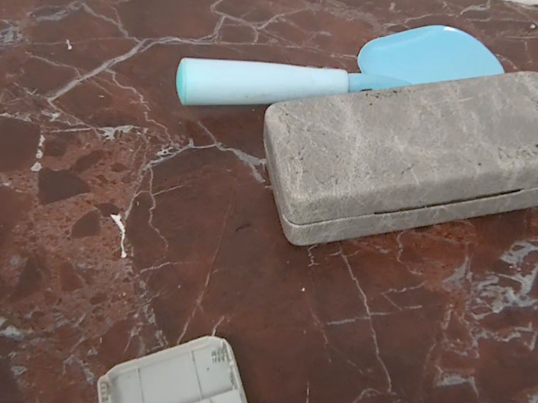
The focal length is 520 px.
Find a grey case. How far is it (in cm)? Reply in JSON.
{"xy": [404, 158], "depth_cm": 24.7}
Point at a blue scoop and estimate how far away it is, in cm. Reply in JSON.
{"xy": [429, 53], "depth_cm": 33.4}
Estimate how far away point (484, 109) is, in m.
0.27
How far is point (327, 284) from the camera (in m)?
0.24
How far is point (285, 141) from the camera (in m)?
0.25
